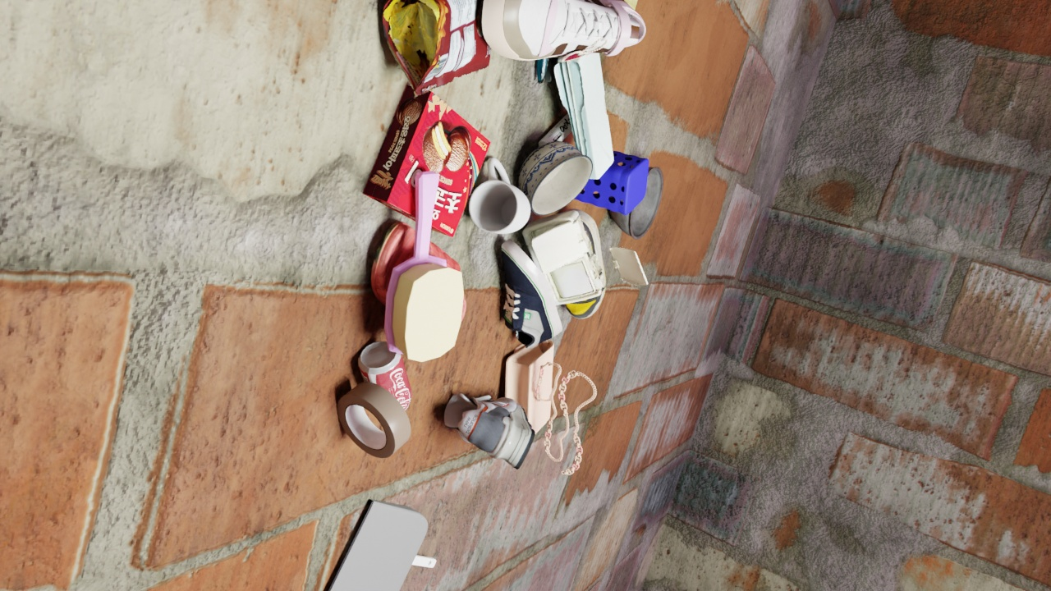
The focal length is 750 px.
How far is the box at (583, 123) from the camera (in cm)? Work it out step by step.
Opposite edges: (576, 57), (593, 179)
True span across the view ≈ 18.5 cm
Apparent span = √((593 − 576)² + (179 − 57)²) = 123 px
Depth = focal length × true span ÷ apparent span = 750 × 18.5 ÷ 123 = 112.8 cm
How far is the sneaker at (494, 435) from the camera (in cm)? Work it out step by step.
Opposite edges: (448, 399), (532, 443)
True span across the view ≈ 14.9 cm
Apparent span = √((532 − 448)² + (443 − 399)²) = 95 px
Depth = focal length × true span ÷ apparent span = 750 × 14.9 ÷ 95 = 117.6 cm
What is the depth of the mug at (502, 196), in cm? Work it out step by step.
Opposite edges: (496, 158), (497, 234)
True span across the view ≈ 10.7 cm
Apparent span = √((497 − 496)² + (234 − 158)²) = 76 px
Depth = focal length × true span ÷ apparent span = 750 × 10.7 ÷ 76 = 105.6 cm
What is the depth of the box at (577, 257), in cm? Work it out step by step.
Opposite edges: (550, 284), (638, 255)
True span across the view ≈ 14.3 cm
Apparent span = √((638 − 550)² + (284 − 255)²) = 93 px
Depth = focal length × true span ÷ apparent span = 750 × 14.3 ÷ 93 = 115.3 cm
